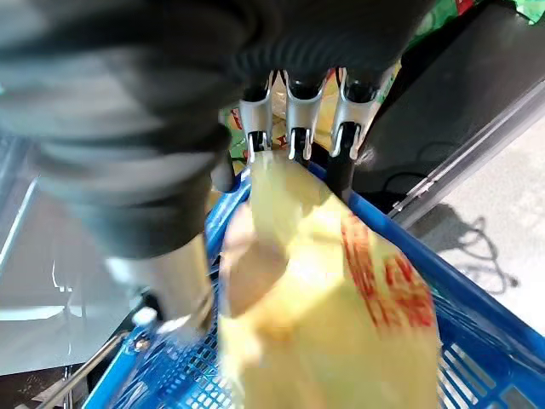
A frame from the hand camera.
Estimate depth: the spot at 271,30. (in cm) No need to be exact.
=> The spot at 271,30 sits about 5 cm away.
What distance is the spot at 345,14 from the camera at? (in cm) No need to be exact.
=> It's about 6 cm away.
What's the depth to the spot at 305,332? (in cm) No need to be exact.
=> The depth is 10 cm.
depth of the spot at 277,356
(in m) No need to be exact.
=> It's 0.10 m away.
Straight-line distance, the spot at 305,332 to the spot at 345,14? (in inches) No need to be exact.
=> Estimated: 4 in.
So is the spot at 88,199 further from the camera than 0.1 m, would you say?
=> no
